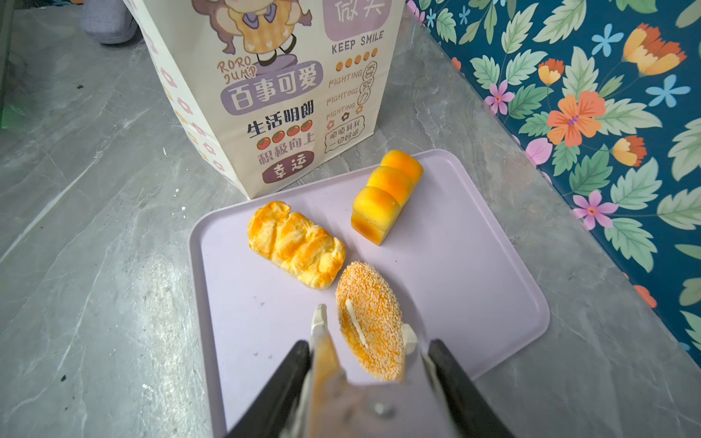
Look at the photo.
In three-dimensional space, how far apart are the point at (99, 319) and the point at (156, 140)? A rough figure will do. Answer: 22 cm
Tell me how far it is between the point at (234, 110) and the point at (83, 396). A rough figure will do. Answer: 27 cm
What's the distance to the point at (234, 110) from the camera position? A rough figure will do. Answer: 21 cm
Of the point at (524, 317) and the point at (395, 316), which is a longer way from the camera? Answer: the point at (524, 317)
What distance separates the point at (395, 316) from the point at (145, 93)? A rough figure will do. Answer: 47 cm
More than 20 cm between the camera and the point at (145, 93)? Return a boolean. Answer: true
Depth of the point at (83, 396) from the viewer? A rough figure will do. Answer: 22 cm
